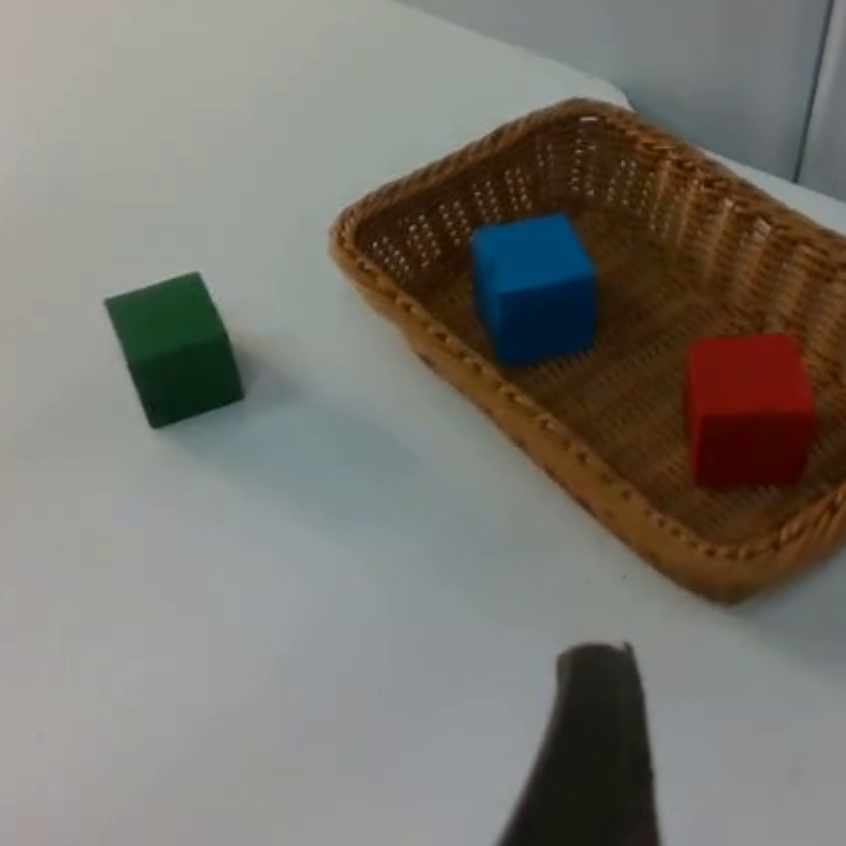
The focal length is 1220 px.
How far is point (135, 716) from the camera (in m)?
0.501
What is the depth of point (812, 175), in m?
0.752
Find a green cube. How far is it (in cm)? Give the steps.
Pixel: (173, 347)
Opposite edges: (154, 284), (200, 414)
Size in the image = sqrt((200 - 154)^2 + (414 - 284)^2) = 138 px
Actual size ≈ 6.8 cm
Distance from the camera = focal length * actual size / size in the image = 1220 * 6.8 / 138 = 60.1 cm
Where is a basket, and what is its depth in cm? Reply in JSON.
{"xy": [816, 546], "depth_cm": 47.3}
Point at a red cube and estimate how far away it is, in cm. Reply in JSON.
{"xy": [748, 411], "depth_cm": 52.1}
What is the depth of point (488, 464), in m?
0.587
